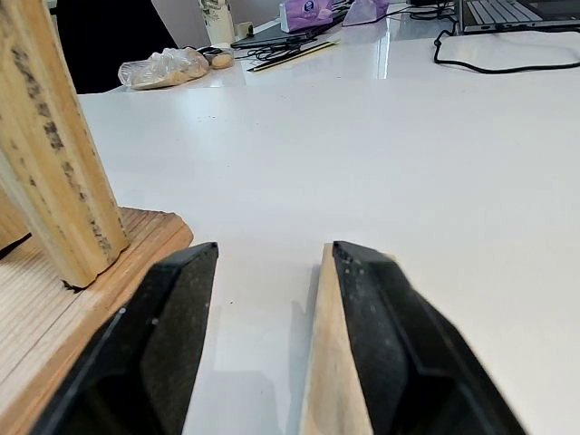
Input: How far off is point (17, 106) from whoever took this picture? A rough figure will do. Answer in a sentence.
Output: That's 4 in.
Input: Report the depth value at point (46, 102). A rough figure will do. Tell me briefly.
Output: Roughly 4 in.
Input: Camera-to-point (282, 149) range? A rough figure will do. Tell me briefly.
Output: Depth: 11 in.
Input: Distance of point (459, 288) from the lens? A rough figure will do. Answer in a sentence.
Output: I'd say 6 in.
